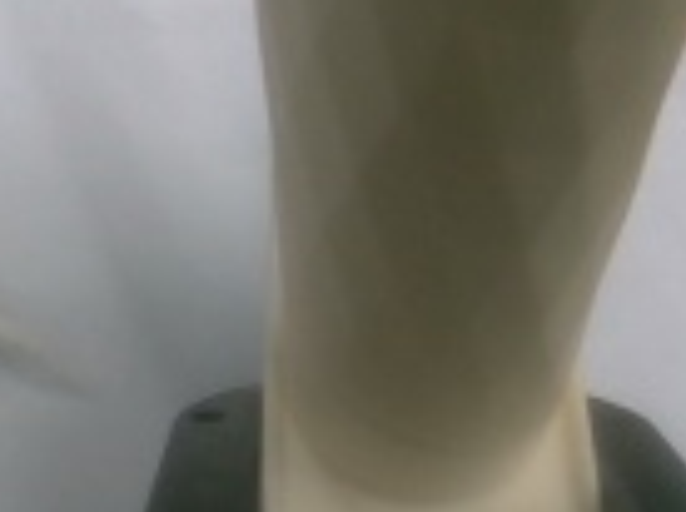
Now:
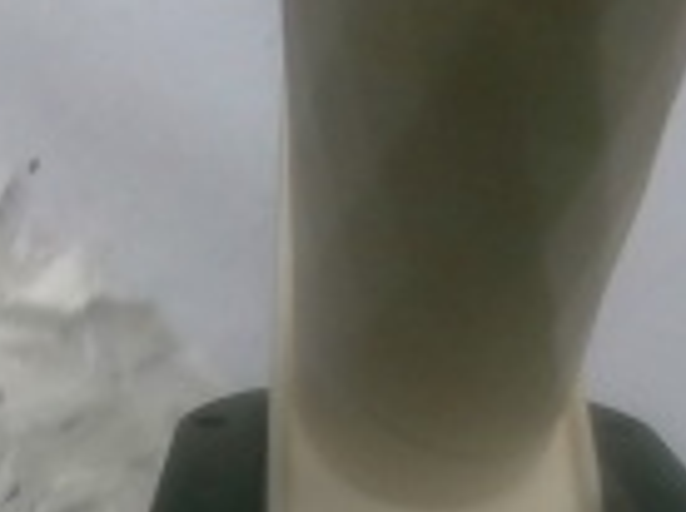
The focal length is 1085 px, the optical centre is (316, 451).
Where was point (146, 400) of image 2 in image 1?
out of view
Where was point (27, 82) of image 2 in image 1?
out of view
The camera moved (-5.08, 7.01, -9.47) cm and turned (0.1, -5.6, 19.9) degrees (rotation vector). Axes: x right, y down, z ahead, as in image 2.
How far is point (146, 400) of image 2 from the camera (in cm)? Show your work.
Match in image 1: out of view, so can't triangulate
Depth ≈ 20.2 cm
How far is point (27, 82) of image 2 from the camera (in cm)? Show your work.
Match in image 1: out of view, so can't triangulate
Depth ≈ 24.3 cm
